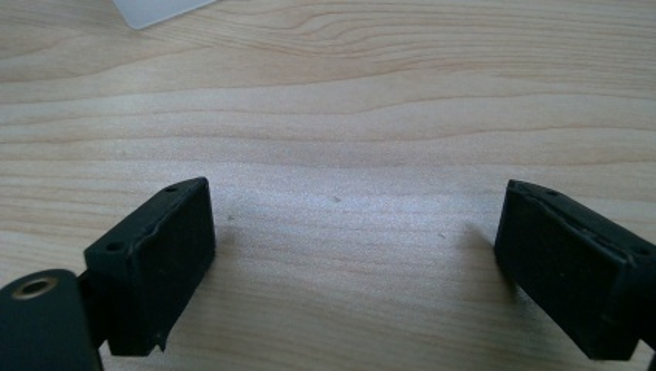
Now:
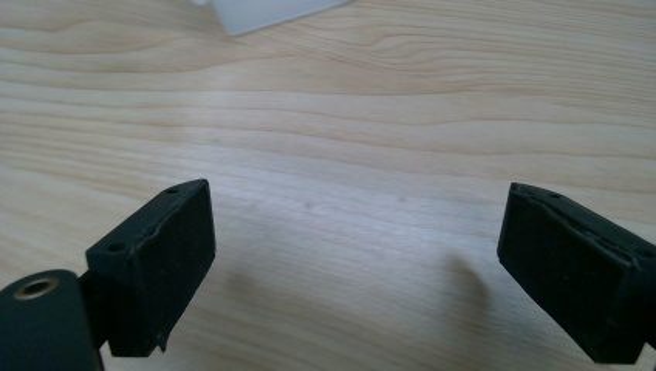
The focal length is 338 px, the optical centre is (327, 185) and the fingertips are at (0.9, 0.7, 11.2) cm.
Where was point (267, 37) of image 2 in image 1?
[178, 27]
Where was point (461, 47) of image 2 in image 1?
[395, 22]
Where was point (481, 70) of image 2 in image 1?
[417, 45]
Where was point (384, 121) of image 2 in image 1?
[314, 112]
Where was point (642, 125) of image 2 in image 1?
[586, 92]
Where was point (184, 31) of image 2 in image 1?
[80, 28]
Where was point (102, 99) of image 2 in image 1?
out of view
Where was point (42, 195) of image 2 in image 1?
out of view
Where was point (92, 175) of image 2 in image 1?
out of view
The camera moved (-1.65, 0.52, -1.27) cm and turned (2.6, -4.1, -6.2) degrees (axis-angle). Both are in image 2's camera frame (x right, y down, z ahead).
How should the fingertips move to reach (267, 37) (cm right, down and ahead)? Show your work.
In image 1: (178, 27)
Lens distortion: small
Without the rotation = (178, 27) rotated by (-2.6, 4.1, 6.2) degrees = (225, 36)
Parallax in x = 225 - 267 = -42 px
Pixels from centre = 225 - 327 = -102 px
Depth = (focal length * move right - pixels from centre * move ahead) / parallax = (338 * (-1.65) - (-102) * (-1.27)) / (-42) = (-557.7 - 129.54) / (-42) = -687.24 / (-42) = 16.4 cm
Right of the camera = (x - centre x) * depth / focal length = (267 - 327) * 16.4 / 338 = -2.9 cm
Down from the camera = (y - centre y) * depth / focal length = (37 - 185) * 16.4 / 338 = -7.2 cm
From the fingertips = (right, down, depth) - fingertips = (-2.9, -7.2, 16.4) - (0.9, 0.7, 11.2) = (-3.8, -7.9, 5.2) cm
Would closing now pinch that exact spot? no
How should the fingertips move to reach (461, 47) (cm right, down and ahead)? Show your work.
In image 1: (395, 22)
Lens distortion: small
Without the rotation = (395, 22) rotated by (-2.6, 4.1, 6.2) degrees = (435, 47)
Parallax in x = 435 - 461 = -26 px
Pixels from centre = 435 - 327 = 108 px
Depth = (focal length * move right - pixels from centre * move ahead) / parallax = (338 * (-1.65) - 108 * (-1.27)) / (-26) = (-557.7 - (-137.16)) / (-26) = -420.54 / (-26) = 16.2 cm
Right of the camera = (x - centre x) * depth / focal length = (461 - 327) * 16.2 / 338 = 6.4 cm
Down from the camera = (y - centre y) * depth / focal length = (47 - 185) * 16.2 / 338 = -6.6 cm
From the fingertips = (right, down, depth) - fingertips = (6.4, -6.6, 16.2) - (0.9, 0.7, 11.2) = (5.5, -7.3, 5.0) cm
Would closing now pinch that exact spot? no
